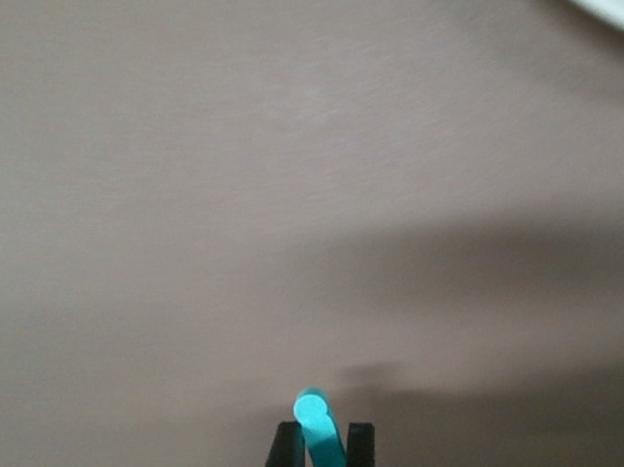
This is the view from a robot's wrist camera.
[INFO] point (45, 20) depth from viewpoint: 21.4 cm
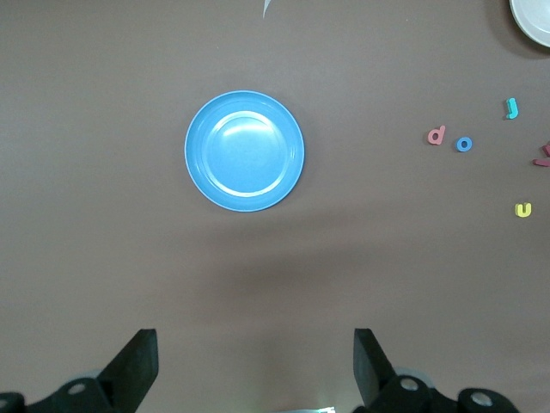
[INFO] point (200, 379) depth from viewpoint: 65.9 cm
